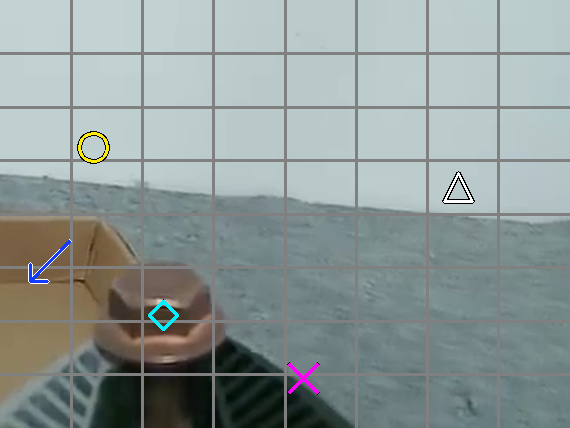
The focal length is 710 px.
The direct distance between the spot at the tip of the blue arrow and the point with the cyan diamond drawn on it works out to 280 millimetres.
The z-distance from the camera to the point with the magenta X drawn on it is 350 millimetres.
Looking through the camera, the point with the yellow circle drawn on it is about 469 millimetres away.
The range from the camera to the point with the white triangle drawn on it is 652 millimetres.
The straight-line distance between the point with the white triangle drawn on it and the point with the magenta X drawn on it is 351 millimetres.
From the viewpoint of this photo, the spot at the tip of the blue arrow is 357 millimetres away.
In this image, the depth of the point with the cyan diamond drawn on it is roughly 101 millimetres.
